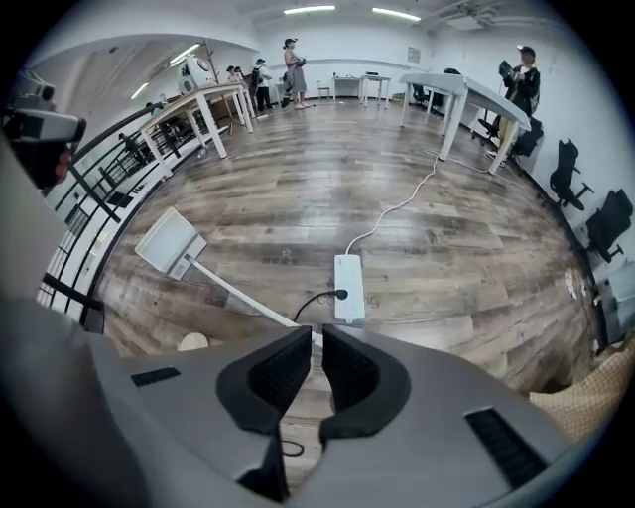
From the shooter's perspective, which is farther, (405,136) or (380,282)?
(405,136)

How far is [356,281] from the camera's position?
480mm

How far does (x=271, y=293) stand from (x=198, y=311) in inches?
12.35

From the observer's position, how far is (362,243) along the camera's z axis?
59.4 centimetres

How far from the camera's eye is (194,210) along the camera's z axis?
0.832m

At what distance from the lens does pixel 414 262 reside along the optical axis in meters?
0.528

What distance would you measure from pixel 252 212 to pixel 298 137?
1.224m

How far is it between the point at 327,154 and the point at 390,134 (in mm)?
1017

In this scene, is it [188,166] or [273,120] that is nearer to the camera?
[188,166]

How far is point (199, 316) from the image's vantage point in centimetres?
46.6

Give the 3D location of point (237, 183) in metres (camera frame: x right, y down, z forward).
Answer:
(-0.554, -0.484, 0.949)

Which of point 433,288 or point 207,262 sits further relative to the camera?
point 207,262

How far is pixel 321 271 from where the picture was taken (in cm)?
54.2

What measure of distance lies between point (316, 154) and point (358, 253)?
962 mm

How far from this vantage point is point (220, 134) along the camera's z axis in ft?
7.381

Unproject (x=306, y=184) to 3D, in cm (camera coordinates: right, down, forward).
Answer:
(-5.4, -40.0, 85.4)

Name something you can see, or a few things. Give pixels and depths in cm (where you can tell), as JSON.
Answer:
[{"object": "pan", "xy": [172, 244]}, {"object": "handle", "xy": [243, 295], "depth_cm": 48.0}]

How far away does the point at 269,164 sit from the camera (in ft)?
3.481
